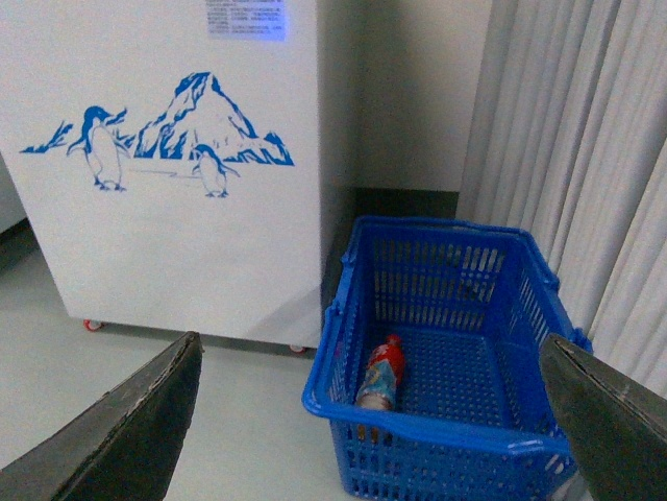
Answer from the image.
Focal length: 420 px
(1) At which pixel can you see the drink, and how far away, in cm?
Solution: (380,374), 69.3 cm
